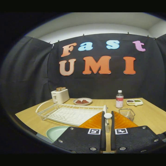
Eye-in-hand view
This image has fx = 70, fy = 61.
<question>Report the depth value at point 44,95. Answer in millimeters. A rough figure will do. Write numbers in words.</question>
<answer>nine hundred forty-nine millimetres</answer>
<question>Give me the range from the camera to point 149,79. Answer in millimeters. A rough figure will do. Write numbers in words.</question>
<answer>five hundred thirty-four millimetres</answer>
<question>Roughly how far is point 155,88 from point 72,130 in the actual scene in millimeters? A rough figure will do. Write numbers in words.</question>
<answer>one thousand fifty-two millimetres</answer>
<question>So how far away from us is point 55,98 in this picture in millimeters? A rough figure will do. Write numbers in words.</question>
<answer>six hundred eighty-two millimetres</answer>
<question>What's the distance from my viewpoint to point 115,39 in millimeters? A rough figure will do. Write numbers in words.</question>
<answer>six hundred seventy-one millimetres</answer>
